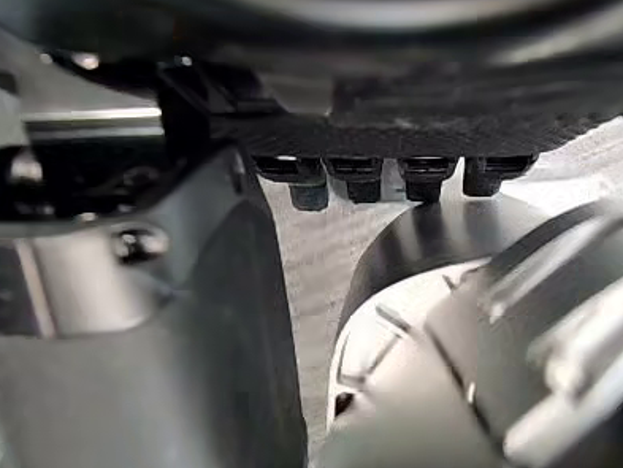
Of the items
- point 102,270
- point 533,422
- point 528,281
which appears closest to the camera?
point 102,270

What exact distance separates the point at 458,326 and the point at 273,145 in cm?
5.3

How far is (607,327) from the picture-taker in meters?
0.08

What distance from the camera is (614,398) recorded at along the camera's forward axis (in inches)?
2.69

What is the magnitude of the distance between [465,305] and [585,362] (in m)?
0.03

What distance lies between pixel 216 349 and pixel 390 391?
53 mm

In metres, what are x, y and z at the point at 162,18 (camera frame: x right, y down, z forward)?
(-0.013, -0.020, 0.051)

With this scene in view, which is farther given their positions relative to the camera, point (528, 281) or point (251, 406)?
point (528, 281)

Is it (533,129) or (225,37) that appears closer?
(225,37)

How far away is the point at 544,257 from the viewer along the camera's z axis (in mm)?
98

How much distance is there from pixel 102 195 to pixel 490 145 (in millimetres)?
63

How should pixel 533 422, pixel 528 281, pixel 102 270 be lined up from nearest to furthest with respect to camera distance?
1. pixel 102 270
2. pixel 533 422
3. pixel 528 281

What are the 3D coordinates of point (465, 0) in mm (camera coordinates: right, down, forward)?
(14, -21, 46)

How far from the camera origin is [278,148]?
9.7 centimetres

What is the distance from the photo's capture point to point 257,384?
0.196 ft

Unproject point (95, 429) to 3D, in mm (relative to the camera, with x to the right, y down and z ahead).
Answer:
(-21, 19, 49)

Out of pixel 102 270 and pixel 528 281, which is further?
pixel 528 281

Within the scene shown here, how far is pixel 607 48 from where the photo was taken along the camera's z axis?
0.05m

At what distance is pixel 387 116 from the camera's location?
0.212 ft

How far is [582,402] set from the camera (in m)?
0.07

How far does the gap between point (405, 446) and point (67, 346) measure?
57 millimetres

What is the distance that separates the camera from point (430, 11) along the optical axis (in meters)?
0.05
